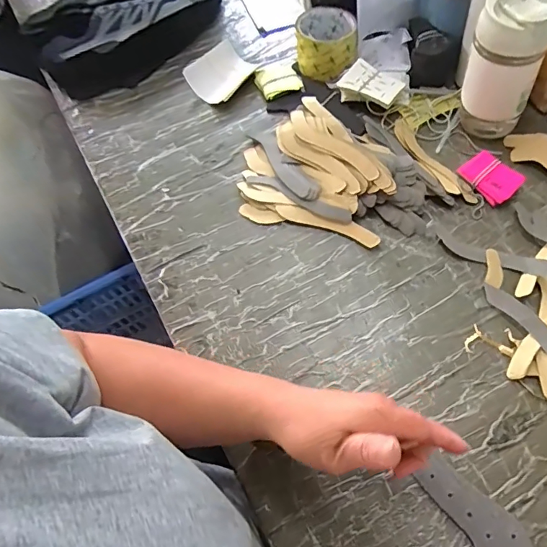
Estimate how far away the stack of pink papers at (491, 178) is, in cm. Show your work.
Opposite edges: (471, 157), (512, 196)
Actual size ≈ 7.0 cm
Apparent size = sqrt((512 - 471)^2 + (196 - 157)^2) = 57 px
Focal length ≈ 440 px
Depth = focal length * actual size / apparent size = 440 * 7.0 / 57 = 54.0 cm
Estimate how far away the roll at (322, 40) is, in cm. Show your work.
Opposite edges: (326, 6), (326, 82)
Actual size ≈ 11.1 cm
Apparent size = 82 - 6 = 76 px
Depth = focal length * actual size / apparent size = 440 * 11.1 / 76 = 64.3 cm
